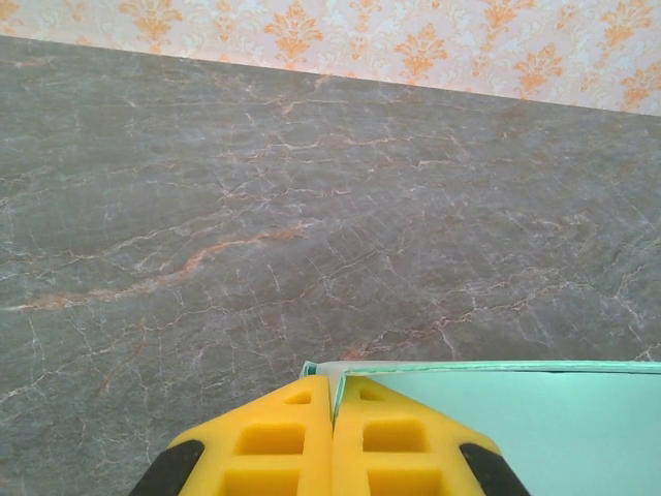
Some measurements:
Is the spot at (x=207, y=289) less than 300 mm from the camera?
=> Yep
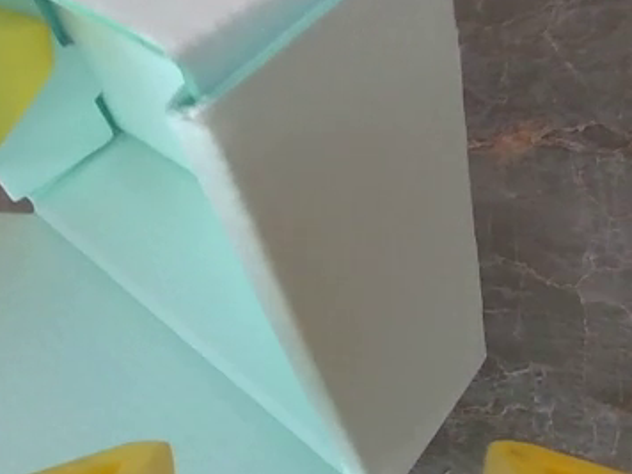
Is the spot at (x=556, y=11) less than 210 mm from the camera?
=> Nope
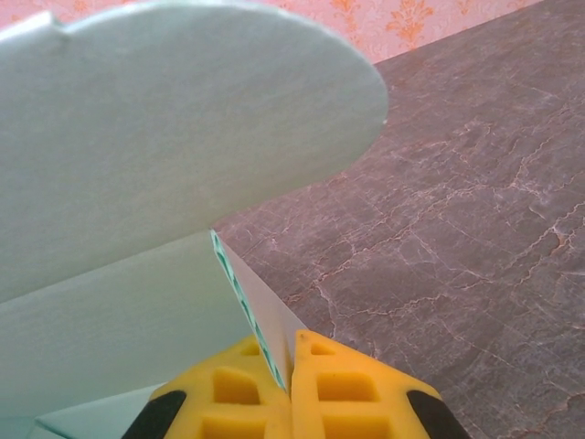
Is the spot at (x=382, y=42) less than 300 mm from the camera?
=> Nope
